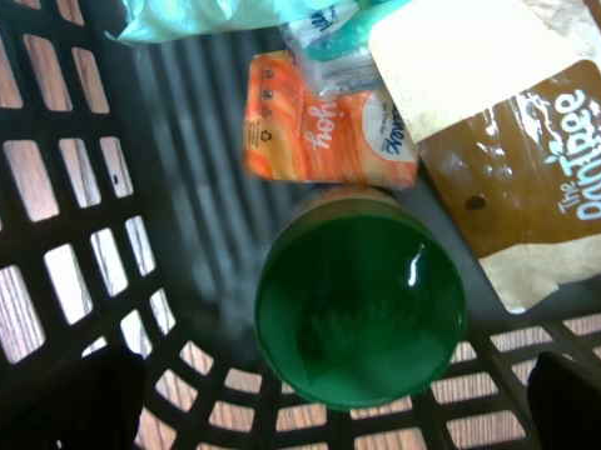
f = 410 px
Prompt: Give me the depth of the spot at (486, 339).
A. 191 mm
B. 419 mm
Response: A

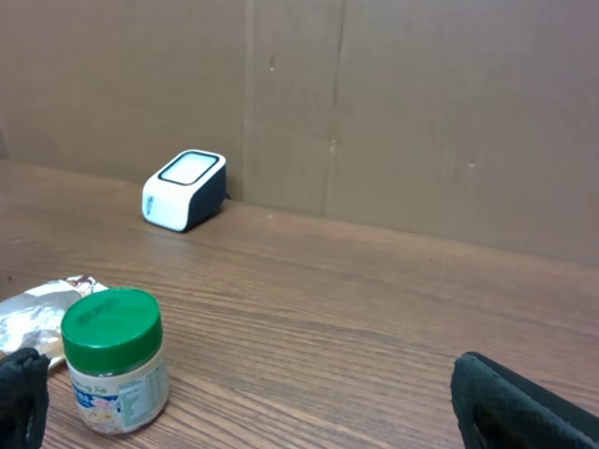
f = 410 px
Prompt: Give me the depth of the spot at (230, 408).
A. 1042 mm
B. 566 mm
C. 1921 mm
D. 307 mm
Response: D

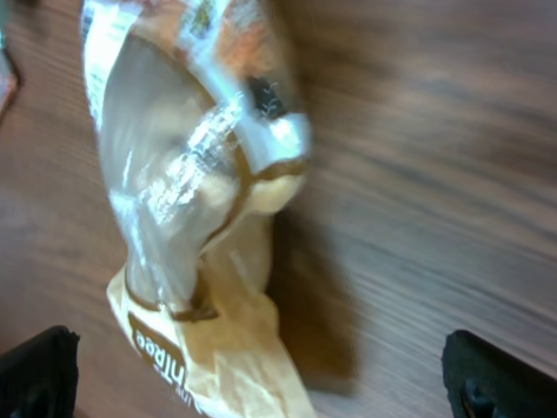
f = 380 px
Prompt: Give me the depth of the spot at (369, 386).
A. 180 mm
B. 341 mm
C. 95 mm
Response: A

